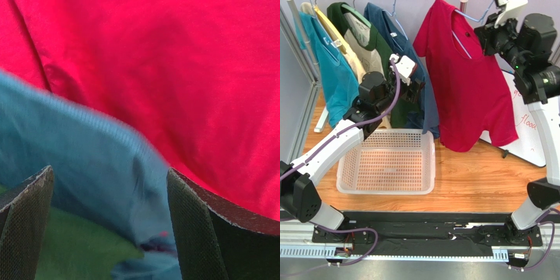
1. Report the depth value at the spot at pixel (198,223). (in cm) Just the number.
10.1
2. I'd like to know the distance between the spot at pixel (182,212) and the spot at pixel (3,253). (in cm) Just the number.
7.8
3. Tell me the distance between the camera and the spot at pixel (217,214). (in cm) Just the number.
8.6
